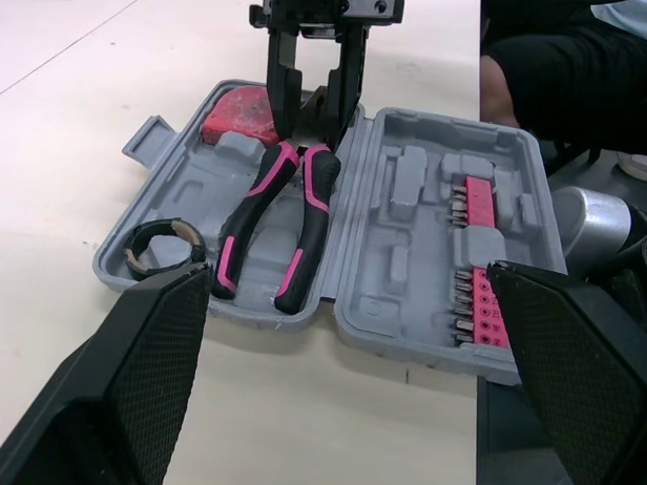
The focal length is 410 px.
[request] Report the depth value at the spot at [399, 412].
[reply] 18.5cm.
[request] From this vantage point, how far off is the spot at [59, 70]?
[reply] 36.0cm.
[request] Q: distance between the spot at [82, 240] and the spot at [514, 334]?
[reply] 23.8cm.
